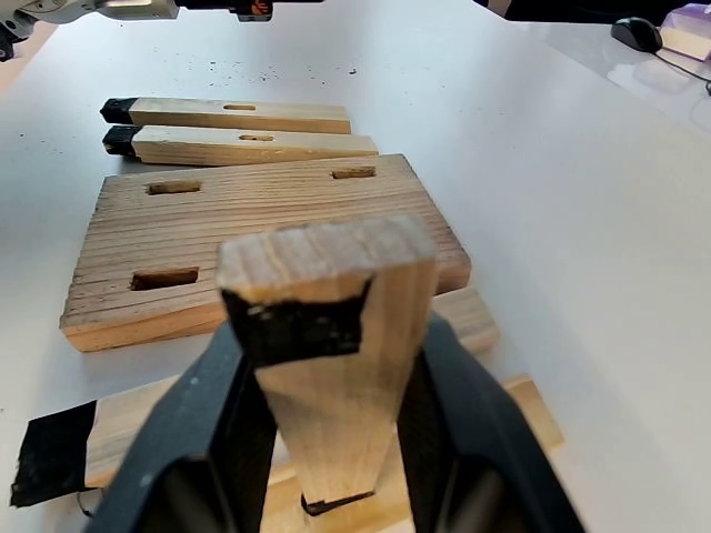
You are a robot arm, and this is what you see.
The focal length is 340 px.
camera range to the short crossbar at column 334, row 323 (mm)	58
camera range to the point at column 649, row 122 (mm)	412
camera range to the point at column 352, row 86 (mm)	424
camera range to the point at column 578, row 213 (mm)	288
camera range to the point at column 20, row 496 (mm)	130
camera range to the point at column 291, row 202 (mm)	244
